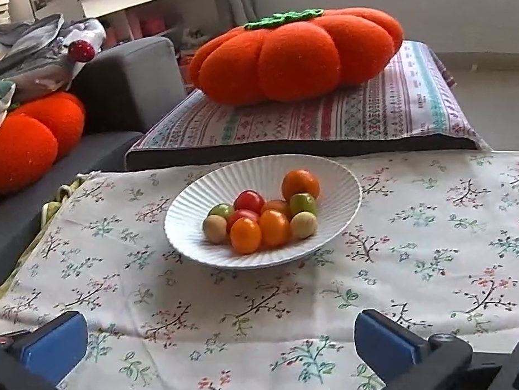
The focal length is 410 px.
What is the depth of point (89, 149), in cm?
77.1
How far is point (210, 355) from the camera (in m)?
0.34
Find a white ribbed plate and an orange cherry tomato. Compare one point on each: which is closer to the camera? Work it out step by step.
White ribbed plate: at (262, 174), depth ≈ 51.8 cm
Orange cherry tomato: at (299, 182), depth ≈ 43.7 cm
Compare the depths: 43.7 < 51.8
Answer: orange cherry tomato
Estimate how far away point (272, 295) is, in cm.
37.5
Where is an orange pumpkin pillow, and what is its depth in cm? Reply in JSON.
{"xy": [290, 56], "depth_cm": 54.2}
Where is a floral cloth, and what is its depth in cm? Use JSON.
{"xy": [497, 250], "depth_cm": 33.7}
